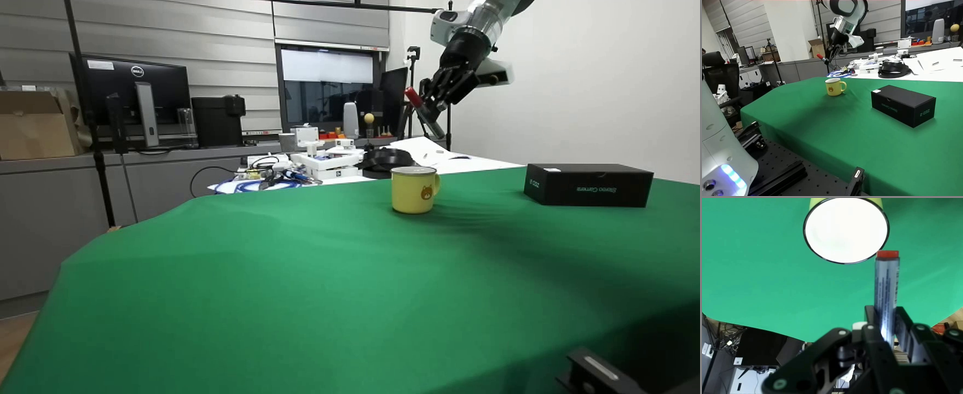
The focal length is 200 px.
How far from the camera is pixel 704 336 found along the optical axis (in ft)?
7.691

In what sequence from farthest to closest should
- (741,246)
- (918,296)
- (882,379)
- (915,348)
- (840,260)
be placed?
(918,296) → (741,246) → (840,260) → (915,348) → (882,379)

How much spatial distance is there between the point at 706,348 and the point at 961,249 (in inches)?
106.09

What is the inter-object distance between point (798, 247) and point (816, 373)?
11.52 inches

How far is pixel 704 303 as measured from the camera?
54.4 centimetres

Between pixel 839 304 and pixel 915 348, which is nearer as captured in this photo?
pixel 915 348

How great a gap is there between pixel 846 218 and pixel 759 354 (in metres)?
2.265

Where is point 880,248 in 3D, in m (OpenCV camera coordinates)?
(0.057, -0.057, 0.235)

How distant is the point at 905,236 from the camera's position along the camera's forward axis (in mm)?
321

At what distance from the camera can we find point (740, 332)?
7.552 ft

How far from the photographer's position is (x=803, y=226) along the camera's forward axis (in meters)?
0.215

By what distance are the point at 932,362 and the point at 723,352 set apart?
278.2 centimetres

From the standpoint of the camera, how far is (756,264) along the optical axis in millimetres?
403

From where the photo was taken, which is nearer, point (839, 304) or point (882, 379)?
point (882, 379)

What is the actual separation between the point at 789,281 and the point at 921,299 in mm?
318

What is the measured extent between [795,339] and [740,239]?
231.1cm

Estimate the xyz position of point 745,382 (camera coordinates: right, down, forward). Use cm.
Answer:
(-100.5, 100.7, 240.1)

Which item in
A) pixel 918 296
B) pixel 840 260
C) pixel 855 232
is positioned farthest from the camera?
pixel 918 296

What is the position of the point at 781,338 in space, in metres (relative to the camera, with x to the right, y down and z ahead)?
(-0.564, 0.476, 2.268)

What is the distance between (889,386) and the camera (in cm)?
7.1

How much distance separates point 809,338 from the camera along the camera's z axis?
725 millimetres

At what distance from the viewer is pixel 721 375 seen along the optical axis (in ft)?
8.069

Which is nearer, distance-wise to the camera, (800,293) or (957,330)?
(957,330)
